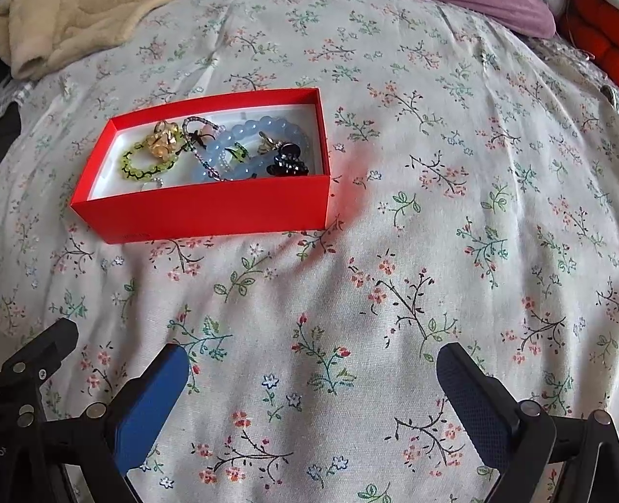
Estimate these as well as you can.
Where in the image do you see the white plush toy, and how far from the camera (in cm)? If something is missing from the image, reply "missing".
missing

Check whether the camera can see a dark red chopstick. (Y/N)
N

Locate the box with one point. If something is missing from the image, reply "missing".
(208, 212)

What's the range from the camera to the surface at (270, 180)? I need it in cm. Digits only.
16.3

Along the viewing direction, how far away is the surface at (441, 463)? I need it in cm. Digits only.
13.4

